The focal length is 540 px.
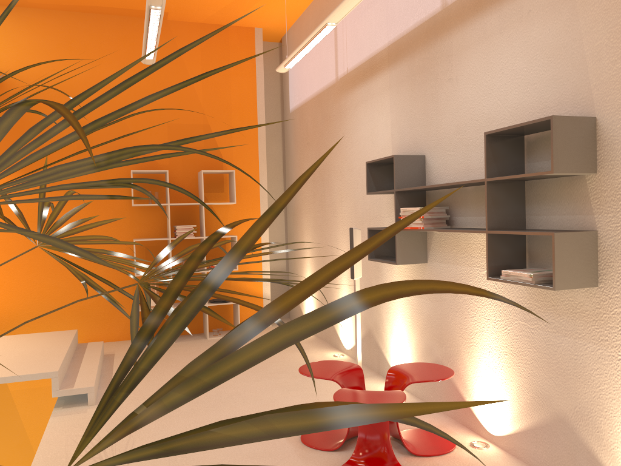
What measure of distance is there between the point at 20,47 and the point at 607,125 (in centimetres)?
604

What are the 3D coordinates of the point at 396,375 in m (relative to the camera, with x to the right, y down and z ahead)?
(0.53, 0.89, 3.33)

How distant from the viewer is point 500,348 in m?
3.20

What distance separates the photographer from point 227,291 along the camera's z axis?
1.24 metres

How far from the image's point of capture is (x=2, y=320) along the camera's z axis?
237 inches

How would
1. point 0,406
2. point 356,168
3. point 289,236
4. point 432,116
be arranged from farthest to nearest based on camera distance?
1. point 289,236
2. point 0,406
3. point 356,168
4. point 432,116

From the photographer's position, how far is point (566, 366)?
2.71 m

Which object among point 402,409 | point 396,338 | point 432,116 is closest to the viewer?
point 402,409

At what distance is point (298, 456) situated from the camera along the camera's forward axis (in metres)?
3.20

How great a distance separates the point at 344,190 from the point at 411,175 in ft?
5.10

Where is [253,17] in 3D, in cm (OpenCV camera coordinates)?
(-69, -261, 651)

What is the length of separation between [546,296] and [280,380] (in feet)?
8.43

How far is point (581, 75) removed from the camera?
256 cm

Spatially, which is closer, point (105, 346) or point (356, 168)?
point (356, 168)

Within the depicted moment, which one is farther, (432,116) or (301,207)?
(301,207)

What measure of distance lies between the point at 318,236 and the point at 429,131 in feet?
8.41

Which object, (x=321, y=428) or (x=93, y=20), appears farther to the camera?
(x=93, y=20)

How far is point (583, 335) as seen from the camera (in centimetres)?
261

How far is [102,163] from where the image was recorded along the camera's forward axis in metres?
1.04

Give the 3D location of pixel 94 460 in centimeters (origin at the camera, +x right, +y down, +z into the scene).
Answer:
(-130, 136, 323)

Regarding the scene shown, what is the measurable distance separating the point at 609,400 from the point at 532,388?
51 cm

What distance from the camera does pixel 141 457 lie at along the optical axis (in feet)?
2.17

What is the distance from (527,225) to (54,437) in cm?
328
